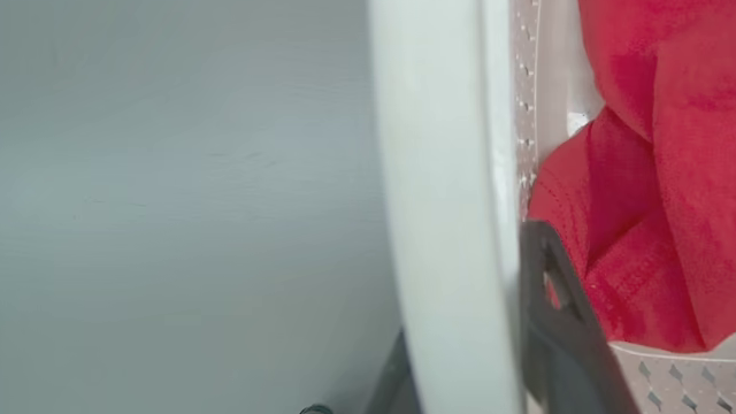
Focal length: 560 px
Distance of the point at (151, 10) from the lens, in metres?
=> 0.347 m
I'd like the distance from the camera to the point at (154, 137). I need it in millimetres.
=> 355 mm
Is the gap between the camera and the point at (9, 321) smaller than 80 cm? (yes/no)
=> Yes
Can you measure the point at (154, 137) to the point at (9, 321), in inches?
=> 5.8 in
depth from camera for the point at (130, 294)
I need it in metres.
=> 0.368 m
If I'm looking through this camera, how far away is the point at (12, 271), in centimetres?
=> 38.4 cm
